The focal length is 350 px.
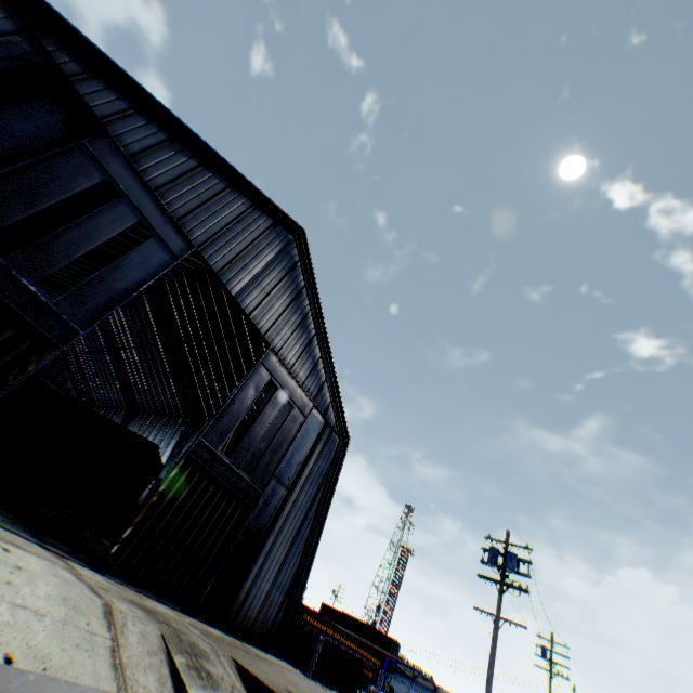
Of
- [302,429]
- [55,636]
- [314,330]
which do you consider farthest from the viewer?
[314,330]

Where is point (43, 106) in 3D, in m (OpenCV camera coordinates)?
(-9.79, -7.75, 11.20)

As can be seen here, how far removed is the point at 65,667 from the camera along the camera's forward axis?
5844mm

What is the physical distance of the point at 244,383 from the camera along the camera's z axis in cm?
1608

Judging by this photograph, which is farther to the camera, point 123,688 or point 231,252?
point 231,252

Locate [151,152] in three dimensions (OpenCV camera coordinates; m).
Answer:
(-7.55, -7.51, 13.38)

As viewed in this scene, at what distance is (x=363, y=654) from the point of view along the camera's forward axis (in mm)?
25109

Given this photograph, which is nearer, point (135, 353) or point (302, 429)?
point (302, 429)

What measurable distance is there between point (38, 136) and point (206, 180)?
5.59 m

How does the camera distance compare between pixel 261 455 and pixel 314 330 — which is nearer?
pixel 261 455

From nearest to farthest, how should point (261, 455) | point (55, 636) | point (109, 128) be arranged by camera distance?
point (55, 636)
point (109, 128)
point (261, 455)

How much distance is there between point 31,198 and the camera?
34.0ft

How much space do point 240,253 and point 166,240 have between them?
3.61m

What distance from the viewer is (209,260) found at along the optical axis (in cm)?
1516

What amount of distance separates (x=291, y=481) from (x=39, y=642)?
42.4 ft

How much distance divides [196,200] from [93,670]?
14916 mm

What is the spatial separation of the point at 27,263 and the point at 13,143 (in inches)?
151

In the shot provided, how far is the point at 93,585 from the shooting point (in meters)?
9.00

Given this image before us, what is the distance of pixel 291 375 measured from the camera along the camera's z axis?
60.9 feet

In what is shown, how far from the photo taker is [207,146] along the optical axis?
590 inches

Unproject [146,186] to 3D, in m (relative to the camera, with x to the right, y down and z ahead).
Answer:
(-7.51, -6.01, 13.03)

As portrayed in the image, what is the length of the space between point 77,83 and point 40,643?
15397 mm

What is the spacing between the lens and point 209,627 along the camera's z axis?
44.0ft
